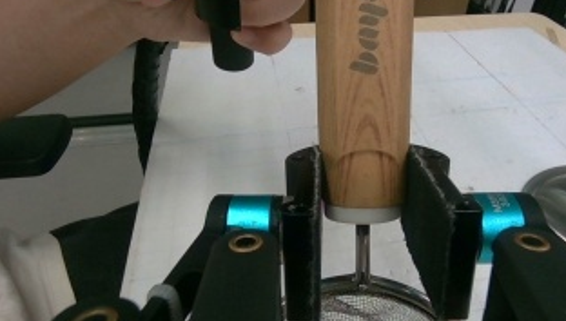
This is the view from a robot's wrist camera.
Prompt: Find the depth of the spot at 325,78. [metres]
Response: 0.085 metres

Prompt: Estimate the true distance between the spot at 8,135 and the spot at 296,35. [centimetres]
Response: 36.5 centimetres

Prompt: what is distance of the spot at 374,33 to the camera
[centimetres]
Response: 8.0 centimetres

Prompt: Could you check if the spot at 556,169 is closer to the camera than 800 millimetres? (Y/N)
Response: Y

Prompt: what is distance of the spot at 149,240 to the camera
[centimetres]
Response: 28.5 centimetres

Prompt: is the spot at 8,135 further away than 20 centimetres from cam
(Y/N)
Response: Y

